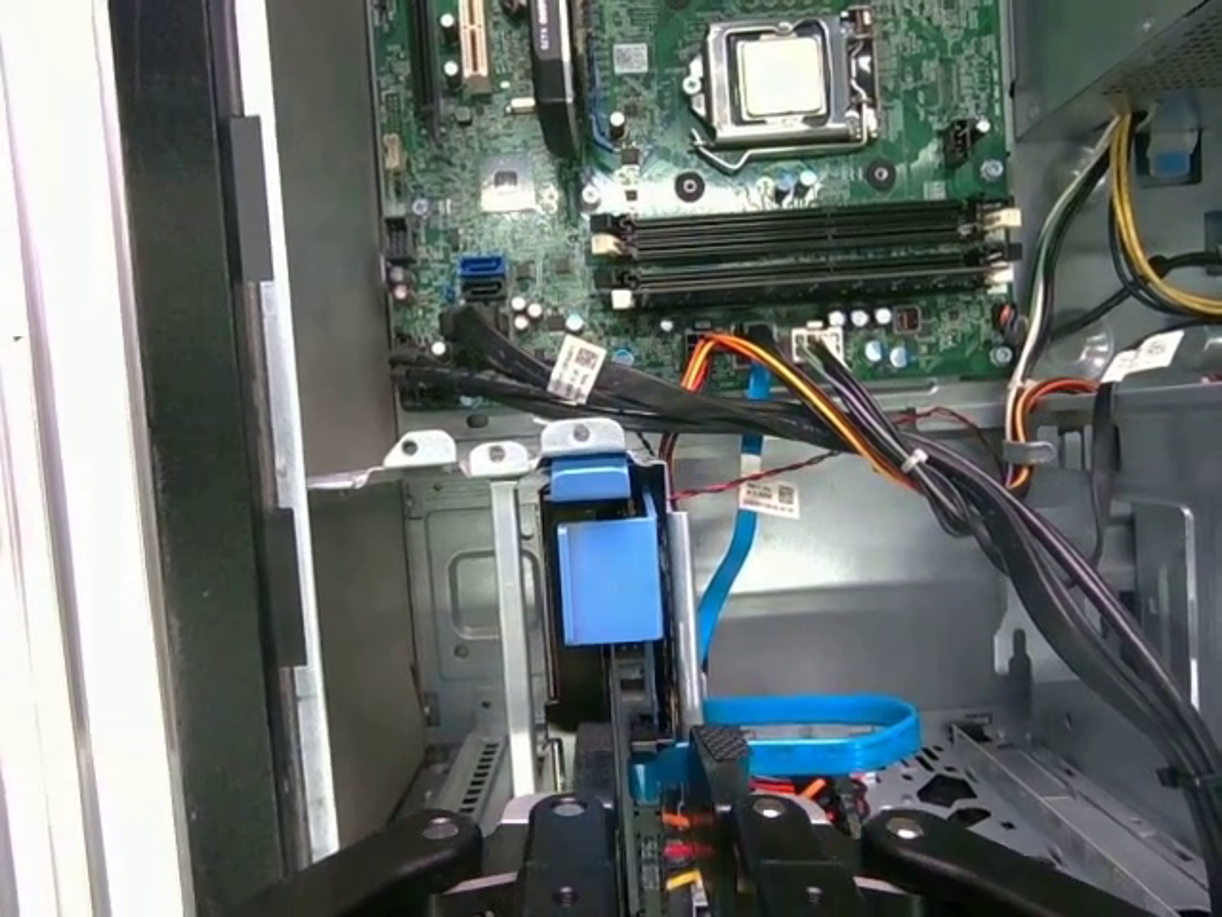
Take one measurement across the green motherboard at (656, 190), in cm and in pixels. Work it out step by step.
Physical size ~ 24.4 cm
Edges: (382, 190), (1007, 190)
Size in the image = 1007 - 382 = 625 px
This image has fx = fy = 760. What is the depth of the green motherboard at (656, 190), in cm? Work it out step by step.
Distance from the camera = focal length * physical size / size in the image = 760 * 24.4 / 625 = 29.7 cm
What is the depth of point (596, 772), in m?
0.135
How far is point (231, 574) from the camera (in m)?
0.144
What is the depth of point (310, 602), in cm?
15.2
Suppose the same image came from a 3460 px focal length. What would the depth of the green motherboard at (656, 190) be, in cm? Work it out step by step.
Distance from the camera = focal length * physical size / size in the image = 3460 * 24.4 / 625 = 135.1 cm
